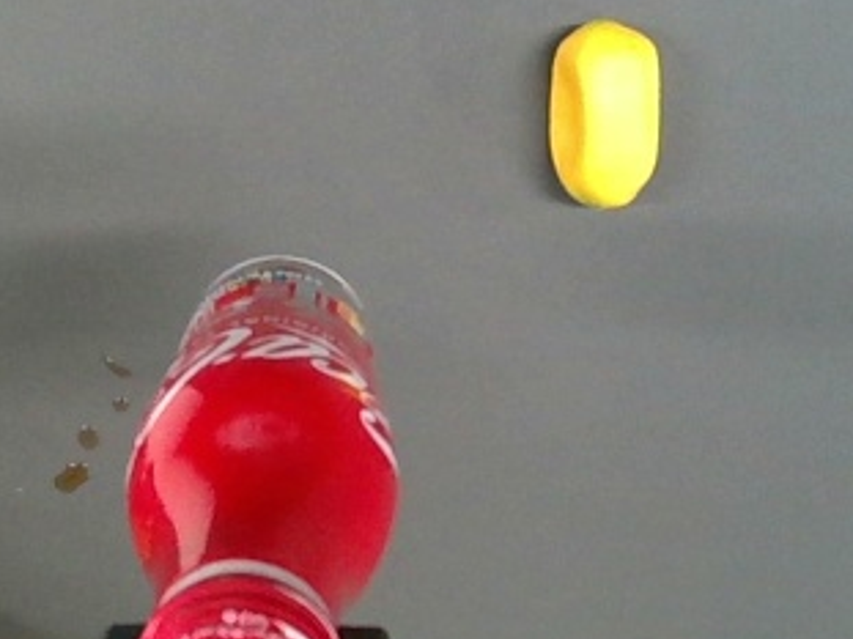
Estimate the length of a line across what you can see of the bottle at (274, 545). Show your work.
Actual span ≈ 4.3 cm
Edge pixels: (135, 544), (384, 547)
Span in pixels = √((384 - 135)² + (547 - 544)²) = 249 px
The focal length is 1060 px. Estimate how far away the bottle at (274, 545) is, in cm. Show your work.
Depth = focal length × actual span / span in pixels = 1060 × 4.3 / 249 = 18.3 cm
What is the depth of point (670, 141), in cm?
49.2
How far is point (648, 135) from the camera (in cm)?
45.1
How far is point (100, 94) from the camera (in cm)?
49.2
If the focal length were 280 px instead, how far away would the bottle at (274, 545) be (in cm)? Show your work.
Depth = focal length × actual span / span in pixels = 280 × 4.3 / 249 = 4.8 cm
